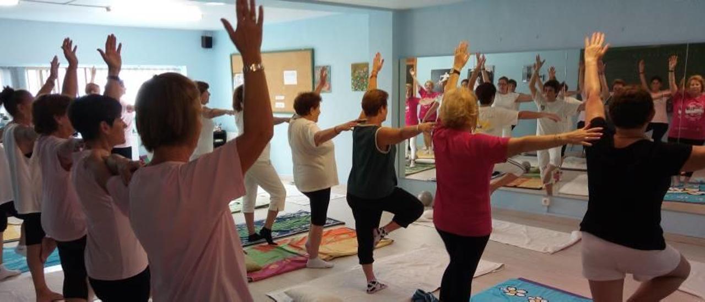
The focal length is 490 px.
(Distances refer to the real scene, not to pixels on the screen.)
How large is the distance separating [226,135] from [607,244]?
788 cm

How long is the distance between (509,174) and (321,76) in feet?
7.12

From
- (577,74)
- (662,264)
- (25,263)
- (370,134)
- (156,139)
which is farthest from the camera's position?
(577,74)

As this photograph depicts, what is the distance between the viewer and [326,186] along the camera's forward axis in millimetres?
3689

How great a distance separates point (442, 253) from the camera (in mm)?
4137

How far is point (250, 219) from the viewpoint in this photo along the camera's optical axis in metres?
4.50

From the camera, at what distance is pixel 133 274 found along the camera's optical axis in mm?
1946

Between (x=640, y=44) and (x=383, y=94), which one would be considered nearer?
(x=383, y=94)

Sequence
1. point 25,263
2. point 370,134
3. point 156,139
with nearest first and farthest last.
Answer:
point 156,139
point 370,134
point 25,263

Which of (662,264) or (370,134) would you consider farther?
(370,134)

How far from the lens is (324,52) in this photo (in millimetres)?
7406

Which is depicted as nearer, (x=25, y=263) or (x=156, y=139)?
(x=156, y=139)

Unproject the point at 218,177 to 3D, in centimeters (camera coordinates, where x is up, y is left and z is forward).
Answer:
(-7, 33, 121)

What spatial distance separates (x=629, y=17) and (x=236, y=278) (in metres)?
4.58

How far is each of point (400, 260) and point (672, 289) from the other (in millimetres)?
2023

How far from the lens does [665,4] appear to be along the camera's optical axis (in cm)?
434

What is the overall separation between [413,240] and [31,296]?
3057 mm

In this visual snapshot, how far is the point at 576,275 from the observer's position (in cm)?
363

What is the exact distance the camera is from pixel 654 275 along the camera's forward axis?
219 centimetres

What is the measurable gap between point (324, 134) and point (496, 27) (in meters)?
3.06

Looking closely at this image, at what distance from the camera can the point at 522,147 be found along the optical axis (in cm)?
211

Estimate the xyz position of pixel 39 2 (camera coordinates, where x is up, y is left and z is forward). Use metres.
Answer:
(1.75, 3.68, 5.71)

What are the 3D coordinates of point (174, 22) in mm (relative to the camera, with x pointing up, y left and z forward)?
(2064, 2871, 7832)
